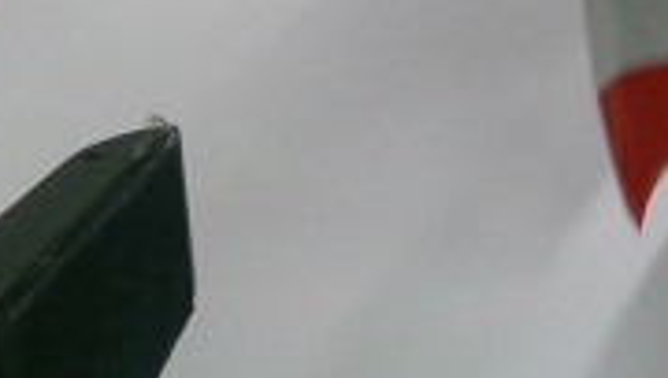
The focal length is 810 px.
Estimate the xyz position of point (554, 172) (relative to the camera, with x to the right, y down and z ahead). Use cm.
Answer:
(8.3, -0.6, 29.4)

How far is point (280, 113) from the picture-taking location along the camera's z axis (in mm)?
337

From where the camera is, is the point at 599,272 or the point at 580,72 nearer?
the point at 599,272

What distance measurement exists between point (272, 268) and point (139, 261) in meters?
0.207

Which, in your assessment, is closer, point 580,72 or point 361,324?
point 361,324

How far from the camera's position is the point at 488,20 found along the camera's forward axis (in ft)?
1.135

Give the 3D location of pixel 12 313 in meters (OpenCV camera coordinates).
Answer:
(-0.025, 0.009, 0.067)

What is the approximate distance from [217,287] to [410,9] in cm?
15.2

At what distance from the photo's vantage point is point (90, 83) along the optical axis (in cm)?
36.7

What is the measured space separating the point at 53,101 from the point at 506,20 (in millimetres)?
200

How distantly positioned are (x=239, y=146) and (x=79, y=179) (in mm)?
245

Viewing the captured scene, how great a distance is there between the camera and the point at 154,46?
0.374 meters

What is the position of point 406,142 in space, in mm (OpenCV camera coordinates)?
(29, -18, 315)

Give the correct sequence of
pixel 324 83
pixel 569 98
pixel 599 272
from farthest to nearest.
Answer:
pixel 324 83
pixel 569 98
pixel 599 272

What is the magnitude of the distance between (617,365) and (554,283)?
0.034 metres

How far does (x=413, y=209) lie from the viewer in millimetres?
297

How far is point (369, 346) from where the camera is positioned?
26.9 centimetres

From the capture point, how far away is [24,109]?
36.4cm

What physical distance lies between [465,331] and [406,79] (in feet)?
0.381

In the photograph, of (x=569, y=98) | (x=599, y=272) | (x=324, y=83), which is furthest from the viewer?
(x=324, y=83)

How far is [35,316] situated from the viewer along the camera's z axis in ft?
0.230

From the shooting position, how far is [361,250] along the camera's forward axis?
0.954ft

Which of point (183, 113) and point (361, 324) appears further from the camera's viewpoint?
point (183, 113)
